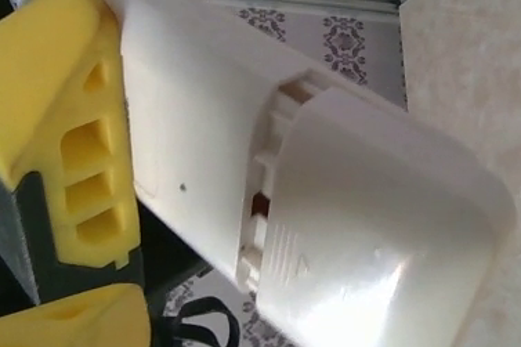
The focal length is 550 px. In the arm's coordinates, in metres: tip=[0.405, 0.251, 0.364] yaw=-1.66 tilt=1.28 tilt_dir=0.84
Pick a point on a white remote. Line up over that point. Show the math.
White remote: at (246, 155)
Going straight down, the gripper lands at: (346, 310)
Error right in the picture ≈ -0.004 m
Error up in the picture ≈ 0.027 m
Picture right, in the arm's axes = (cos(yaw), sin(yaw)) = (cos(-1.66), sin(-1.66)) = (-0.089, -0.996)
Picture up, in the arm's axes = (-sin(yaw), cos(yaw)) = (0.996, -0.089)
Move = error right * picture right + error up * picture up = -0.004 * (-0.089, -0.996) + 0.027 * (0.996, -0.089) = (0.027, 0.002) m
Target = tip + move = (0.405, 0.251) + (0.027, 0.002) = (0.432, 0.253) m
Length of the move = sqrt(0.027^2 + 0.002^2) = 0.027 m
Lined up already (within 0.02 m)? 0.027 >= 0.02, so no
